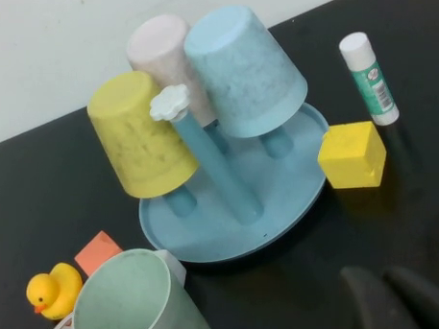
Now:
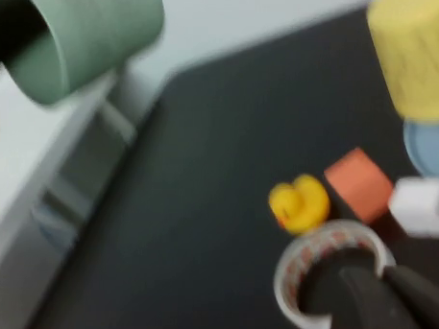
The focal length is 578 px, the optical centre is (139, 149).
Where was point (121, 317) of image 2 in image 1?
out of view
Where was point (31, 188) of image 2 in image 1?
out of view
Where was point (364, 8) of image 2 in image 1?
hidden
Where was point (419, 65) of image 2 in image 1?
[131, 146]
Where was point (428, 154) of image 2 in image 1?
[160, 226]
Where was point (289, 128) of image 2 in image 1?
[48, 218]
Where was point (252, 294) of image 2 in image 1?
out of view
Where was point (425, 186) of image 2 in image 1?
[154, 253]
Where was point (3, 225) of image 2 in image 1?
out of view
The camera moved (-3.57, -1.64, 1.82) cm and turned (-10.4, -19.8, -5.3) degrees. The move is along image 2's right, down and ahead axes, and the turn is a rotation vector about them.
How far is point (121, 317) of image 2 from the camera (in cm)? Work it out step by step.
Same point in image 1: out of view, so can't triangulate
Estimated depth ≈ 56.8 cm
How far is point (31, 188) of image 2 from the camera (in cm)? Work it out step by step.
Same point in image 1: out of view, so can't triangulate
Estimated depth ≈ 76.1 cm
